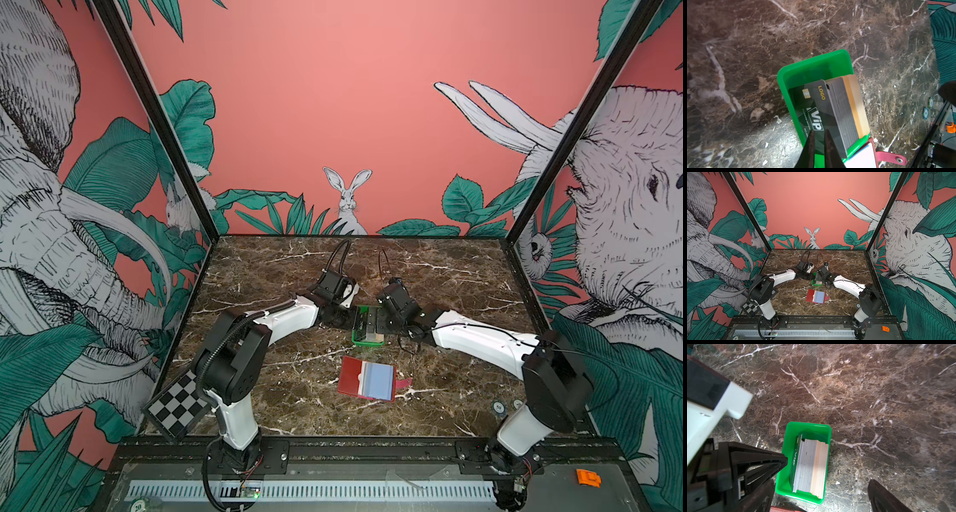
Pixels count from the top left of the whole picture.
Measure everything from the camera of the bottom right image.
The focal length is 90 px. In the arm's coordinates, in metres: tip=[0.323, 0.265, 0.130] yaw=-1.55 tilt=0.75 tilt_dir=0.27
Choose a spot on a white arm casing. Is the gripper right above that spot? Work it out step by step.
White arm casing: pixel (734, 398)
Where the gripper would land: (831, 470)
Gap right in the image ≈ -0.075 m
Gap up in the image ≈ 0.078 m
Image right, in the arm's axes = (cos(yaw), sin(yaw)) = (cos(-1.55), sin(-1.55)) = (0.021, -1.000)
Image up, in the arm's axes = (-sin(yaw), cos(yaw)) = (1.000, 0.021)
Move = gap right × image right + gap up × image up = -0.075 × (0.021, -1.000) + 0.078 × (1.000, 0.021) = (0.076, 0.077) m
Goal = tip + move = (0.323, 0.265) + (0.076, 0.077) = (0.399, 0.342) m
Length of the move = √(0.076² + 0.077²) = 0.108 m
Lined up (within 0.02 m)? 0.108 ≥ 0.02, so no
